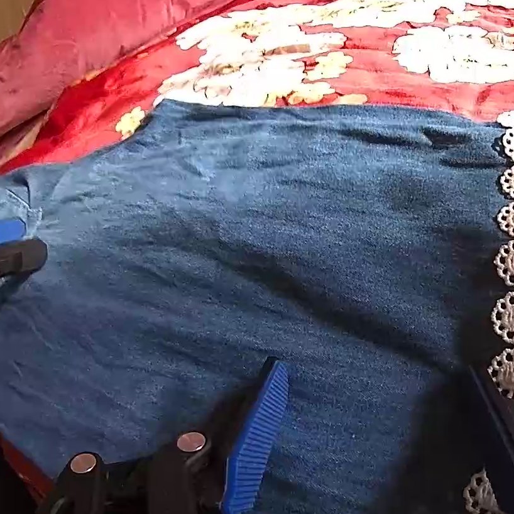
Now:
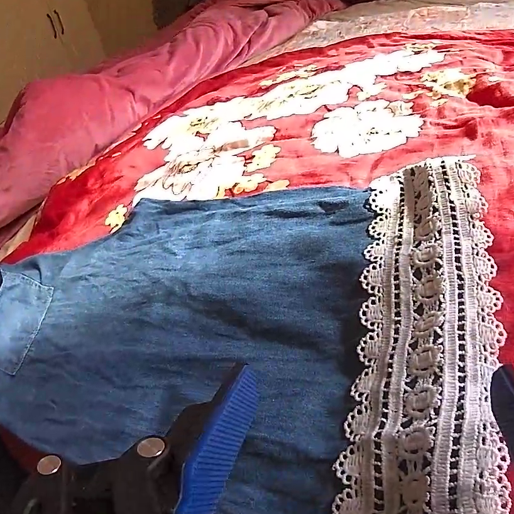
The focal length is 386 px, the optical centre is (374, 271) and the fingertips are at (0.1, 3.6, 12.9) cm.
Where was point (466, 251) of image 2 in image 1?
out of view
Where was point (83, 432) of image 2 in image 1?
[47, 420]
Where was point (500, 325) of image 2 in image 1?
out of view
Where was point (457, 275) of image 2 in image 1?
out of view
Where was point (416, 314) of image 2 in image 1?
out of view
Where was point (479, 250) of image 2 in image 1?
out of view
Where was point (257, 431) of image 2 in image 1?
[318, 485]
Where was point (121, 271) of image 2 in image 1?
[123, 191]
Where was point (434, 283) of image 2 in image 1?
out of view
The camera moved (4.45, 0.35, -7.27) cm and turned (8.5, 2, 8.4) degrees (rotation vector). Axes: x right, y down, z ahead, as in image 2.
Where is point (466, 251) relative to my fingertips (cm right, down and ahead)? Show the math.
In image 1: out of view, so can't triangulate
Depth ≈ 18.7 cm
Right of the camera = (x − centre x) × depth ÷ focal length = (466 − 374) × 18.7 ÷ 386 = 4.5 cm
Down from the camera = (y − centre y) × depth ÷ focal length = (251 − 271) × 18.7 ÷ 386 = -1.0 cm
From the fingertips = (right, down, depth) − fingertips = (4.5, -1.0, 18.7) − (0.1, 3.6, 12.9) = (4.4, -4.6, 5.8) cm
Between the fingers? no
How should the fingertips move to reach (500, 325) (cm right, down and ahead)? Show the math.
In image 1: out of view, so can't triangulate
Depth ≈ 16.0 cm
Right of the camera ≈ 5.5 cm
Down from the camera ≈ 2.3 cm
From the fingertips = (right, down, depth) − fingertips = (5.5, 2.3, 16.0) − (0.1, 3.6, 12.9) = (5.4, -1.3, 3.1) cm
Between the fingers? no
